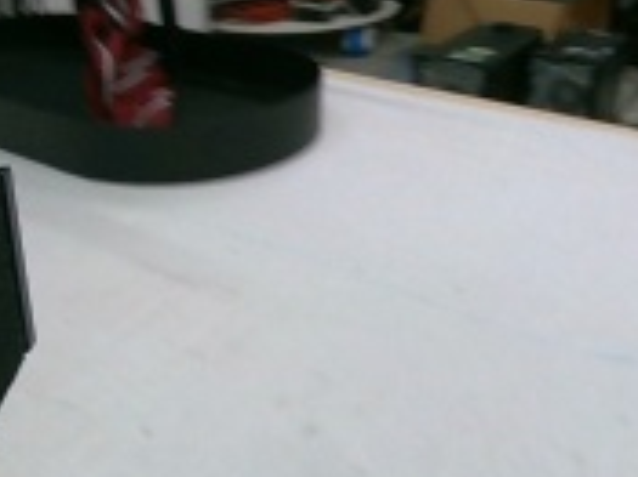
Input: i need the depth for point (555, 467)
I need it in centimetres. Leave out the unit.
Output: 20.8
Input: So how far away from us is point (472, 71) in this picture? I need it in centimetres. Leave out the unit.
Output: 162.3
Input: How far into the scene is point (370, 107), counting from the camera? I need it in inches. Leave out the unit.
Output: 18.3
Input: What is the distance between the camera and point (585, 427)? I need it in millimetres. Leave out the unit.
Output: 221
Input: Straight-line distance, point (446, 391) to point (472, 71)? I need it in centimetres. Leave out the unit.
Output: 147.0
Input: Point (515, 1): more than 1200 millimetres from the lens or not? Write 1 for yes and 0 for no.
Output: 1
